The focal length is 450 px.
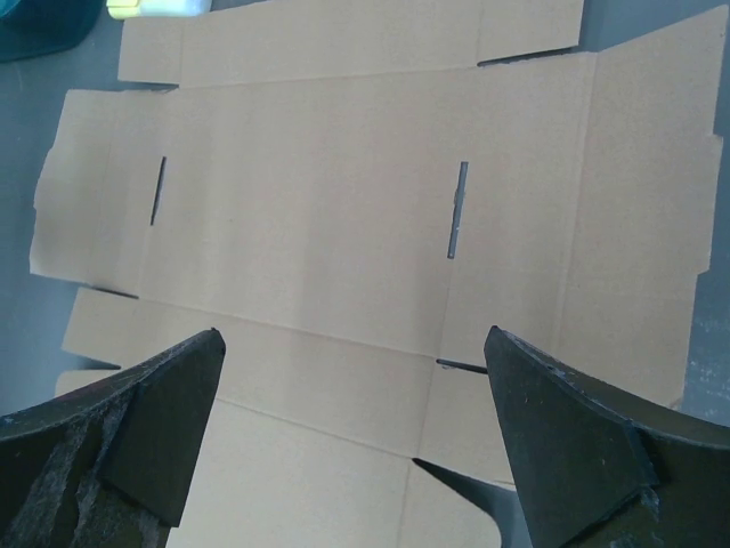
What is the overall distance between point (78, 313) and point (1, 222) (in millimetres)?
169

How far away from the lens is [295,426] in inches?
11.69

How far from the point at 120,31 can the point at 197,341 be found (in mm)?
428

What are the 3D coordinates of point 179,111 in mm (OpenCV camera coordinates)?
(-157, -141, 377)

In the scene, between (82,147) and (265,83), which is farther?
(82,147)

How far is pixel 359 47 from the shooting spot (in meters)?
0.312

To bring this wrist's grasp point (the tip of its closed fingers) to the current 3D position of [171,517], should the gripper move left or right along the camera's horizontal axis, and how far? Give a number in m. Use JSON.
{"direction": "left", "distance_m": 0.044}

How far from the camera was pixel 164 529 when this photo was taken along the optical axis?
0.106m

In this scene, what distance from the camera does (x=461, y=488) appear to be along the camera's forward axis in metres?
0.251

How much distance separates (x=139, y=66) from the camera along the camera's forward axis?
40.4cm

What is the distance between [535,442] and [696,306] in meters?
0.164

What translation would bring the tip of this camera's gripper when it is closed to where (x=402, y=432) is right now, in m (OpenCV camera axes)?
(0.026, 0.072, 0.119)

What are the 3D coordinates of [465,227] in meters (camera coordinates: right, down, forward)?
(0.060, -0.030, 0.267)

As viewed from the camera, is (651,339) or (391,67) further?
(391,67)

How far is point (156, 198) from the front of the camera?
0.376 metres

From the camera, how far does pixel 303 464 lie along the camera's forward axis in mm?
291

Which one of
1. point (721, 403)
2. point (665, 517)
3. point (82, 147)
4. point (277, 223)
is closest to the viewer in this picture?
point (665, 517)

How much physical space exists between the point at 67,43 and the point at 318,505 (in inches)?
19.26

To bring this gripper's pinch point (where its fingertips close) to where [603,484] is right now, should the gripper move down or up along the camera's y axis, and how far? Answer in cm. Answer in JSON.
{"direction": "down", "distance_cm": 1.7}

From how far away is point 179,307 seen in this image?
0.350 meters

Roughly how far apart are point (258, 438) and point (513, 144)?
25.3 centimetres

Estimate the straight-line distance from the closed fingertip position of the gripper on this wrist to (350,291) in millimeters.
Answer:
144

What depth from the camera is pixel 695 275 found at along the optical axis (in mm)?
218

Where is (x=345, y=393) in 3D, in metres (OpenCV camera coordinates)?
(-0.013, 0.074, 0.285)

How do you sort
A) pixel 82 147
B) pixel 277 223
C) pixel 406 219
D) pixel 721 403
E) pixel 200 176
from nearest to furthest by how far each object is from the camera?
pixel 721 403
pixel 406 219
pixel 277 223
pixel 200 176
pixel 82 147

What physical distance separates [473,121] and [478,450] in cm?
19.3
